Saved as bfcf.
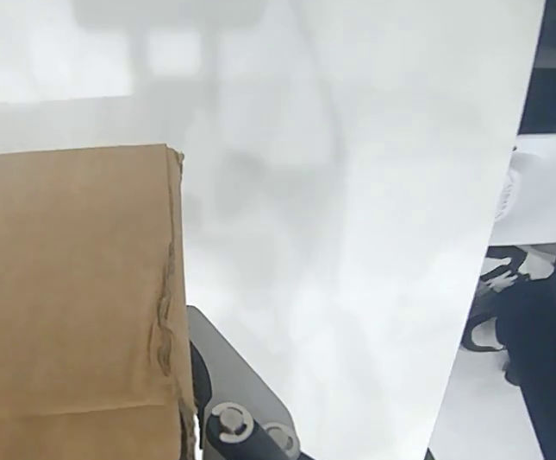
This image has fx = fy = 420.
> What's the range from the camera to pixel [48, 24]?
0.147 m
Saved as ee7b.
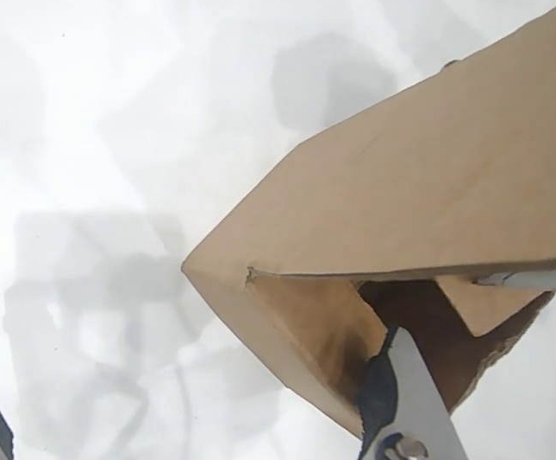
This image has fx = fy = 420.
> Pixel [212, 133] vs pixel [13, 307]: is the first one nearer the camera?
nope
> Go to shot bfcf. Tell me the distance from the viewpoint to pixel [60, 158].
0.099 m
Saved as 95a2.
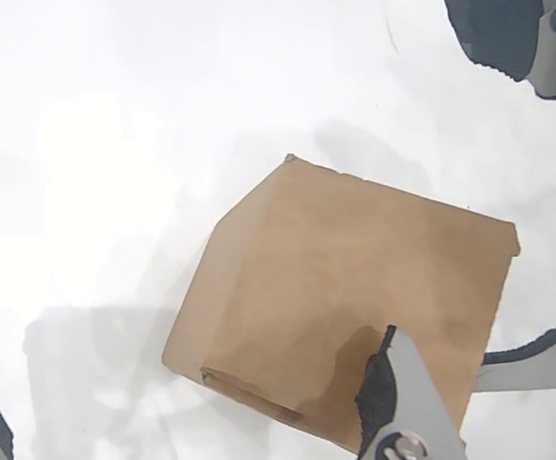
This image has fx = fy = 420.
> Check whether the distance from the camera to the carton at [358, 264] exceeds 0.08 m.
yep
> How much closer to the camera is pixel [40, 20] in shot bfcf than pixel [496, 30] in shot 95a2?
0.024 m
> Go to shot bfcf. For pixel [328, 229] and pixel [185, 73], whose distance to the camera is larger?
pixel [328, 229]
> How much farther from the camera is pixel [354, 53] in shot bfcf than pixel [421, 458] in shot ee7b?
0.101 m
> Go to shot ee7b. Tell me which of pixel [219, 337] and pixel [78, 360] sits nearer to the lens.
pixel [78, 360]
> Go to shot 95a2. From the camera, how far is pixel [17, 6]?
0.206 m
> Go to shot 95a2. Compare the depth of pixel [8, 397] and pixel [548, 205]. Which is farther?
pixel [548, 205]
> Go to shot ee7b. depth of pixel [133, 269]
0.165 m
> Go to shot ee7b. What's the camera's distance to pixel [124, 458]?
0.157 m
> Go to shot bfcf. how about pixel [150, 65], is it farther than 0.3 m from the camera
nope
